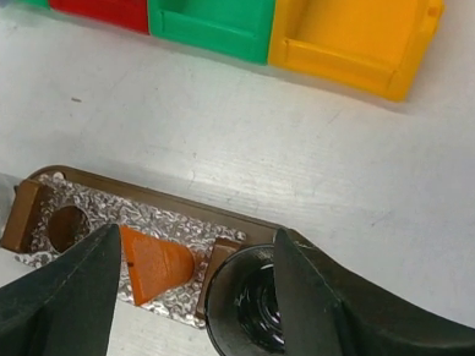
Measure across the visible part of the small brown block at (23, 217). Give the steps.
Actual span ≈ 5.8 cm
Edge pixels: (11, 250), (37, 182)
Apparent span = √((37 - 11)² + (250 - 182)²) = 73 px
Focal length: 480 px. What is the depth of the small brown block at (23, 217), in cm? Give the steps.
Depth = focal length × actual span / apparent span = 480 × 5.8 / 73 = 38.1 cm
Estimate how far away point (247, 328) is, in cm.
33.4
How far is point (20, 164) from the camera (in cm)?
51.7
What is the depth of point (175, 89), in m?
0.48
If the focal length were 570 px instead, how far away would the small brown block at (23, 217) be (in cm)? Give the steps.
Depth = focal length × actual span / apparent span = 570 × 5.8 / 73 = 45.3 cm
